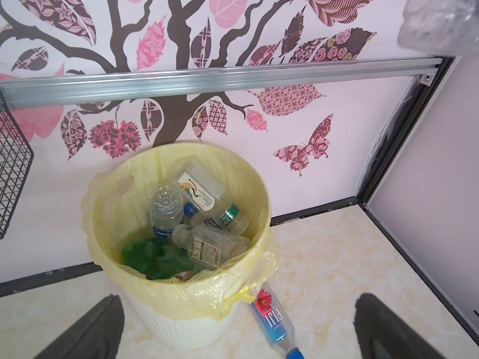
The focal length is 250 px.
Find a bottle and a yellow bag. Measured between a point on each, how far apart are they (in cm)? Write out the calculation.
Bottle: at (273, 319), depth ≈ 49.0 cm
Yellow bag: at (115, 211), depth ≈ 41.4 cm
Difference in the image plane ≈ 34.8 cm
Depth difference = 49.0 - 41.4 = 7.6 cm
Total distance = √(difference in the image plane² + depth difference²) = √(34.8² + 7.6²) = 35.6 cm
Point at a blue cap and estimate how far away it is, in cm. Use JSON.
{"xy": [295, 358], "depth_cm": 45.8}
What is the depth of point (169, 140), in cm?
50.5
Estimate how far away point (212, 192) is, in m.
0.45
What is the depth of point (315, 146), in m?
0.68
